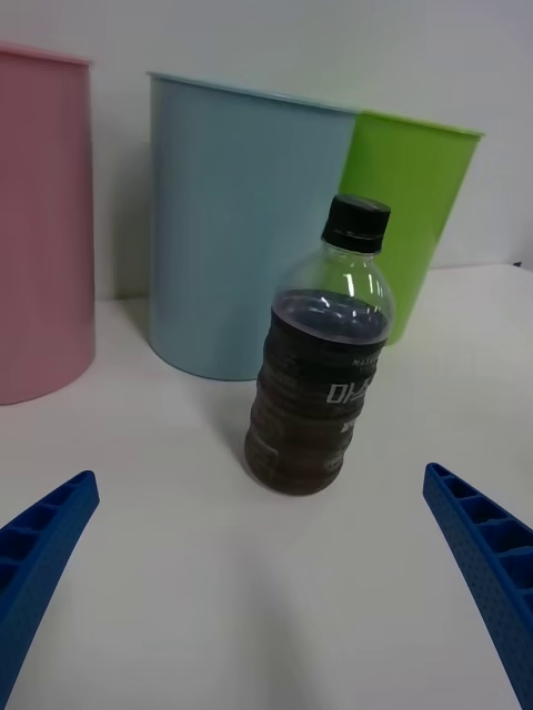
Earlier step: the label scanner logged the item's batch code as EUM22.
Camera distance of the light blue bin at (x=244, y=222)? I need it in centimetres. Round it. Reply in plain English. The z-distance from the camera to the light blue bin at (x=244, y=222) is 31 centimetres.
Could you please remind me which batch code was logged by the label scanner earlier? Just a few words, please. EUM22
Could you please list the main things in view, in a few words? Bottle, three bins, blue gripper fingers, white surface
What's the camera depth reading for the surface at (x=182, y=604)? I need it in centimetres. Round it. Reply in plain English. The camera is separated from the surface at (x=182, y=604) by 21 centimetres.
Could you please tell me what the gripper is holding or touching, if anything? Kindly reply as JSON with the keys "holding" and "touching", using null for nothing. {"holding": null, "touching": null}
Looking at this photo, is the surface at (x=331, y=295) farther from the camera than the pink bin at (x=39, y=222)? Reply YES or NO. NO.
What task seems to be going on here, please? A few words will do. Possibly sorting a bottle into a bin
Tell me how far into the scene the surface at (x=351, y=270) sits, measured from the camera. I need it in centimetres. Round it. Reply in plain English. Along the camera's viewing axis, the surface at (x=351, y=270) is 22 centimetres out.
